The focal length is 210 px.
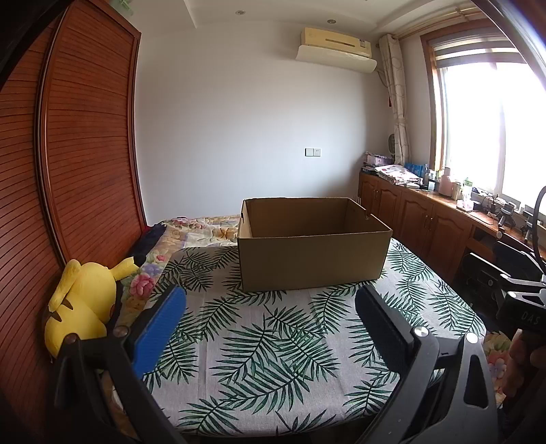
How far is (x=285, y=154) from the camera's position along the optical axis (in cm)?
207.4

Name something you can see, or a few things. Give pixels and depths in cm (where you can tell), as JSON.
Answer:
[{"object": "palm-leaf cloth", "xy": [259, 345], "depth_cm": 28.3}, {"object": "wooden wardrobe", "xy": [68, 171]}, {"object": "yellow plush toy", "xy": [80, 307]}, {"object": "open brown cardboard box", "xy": [312, 261], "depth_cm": 37.8}]

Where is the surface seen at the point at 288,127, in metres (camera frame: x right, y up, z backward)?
(0.171, 1.006, -1.964)

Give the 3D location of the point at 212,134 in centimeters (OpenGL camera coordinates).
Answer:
(-58.8, 92.0, -189.8)

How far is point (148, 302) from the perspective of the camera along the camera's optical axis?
1.142 feet

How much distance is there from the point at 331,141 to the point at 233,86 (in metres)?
1.17

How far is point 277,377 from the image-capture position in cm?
23.0

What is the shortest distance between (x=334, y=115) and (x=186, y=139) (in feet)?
5.14

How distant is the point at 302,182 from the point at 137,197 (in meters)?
1.64

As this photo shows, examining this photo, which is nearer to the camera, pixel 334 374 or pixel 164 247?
pixel 334 374

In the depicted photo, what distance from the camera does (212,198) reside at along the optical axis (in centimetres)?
215.9

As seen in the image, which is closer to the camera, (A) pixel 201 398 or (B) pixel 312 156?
(A) pixel 201 398

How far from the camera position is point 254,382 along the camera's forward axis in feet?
0.73

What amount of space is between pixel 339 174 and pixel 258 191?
928mm

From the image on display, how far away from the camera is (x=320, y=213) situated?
0.59 meters

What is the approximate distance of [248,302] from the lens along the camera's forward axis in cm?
37.3

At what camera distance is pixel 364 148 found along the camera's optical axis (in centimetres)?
212.5

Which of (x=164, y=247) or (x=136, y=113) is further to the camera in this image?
(x=136, y=113)
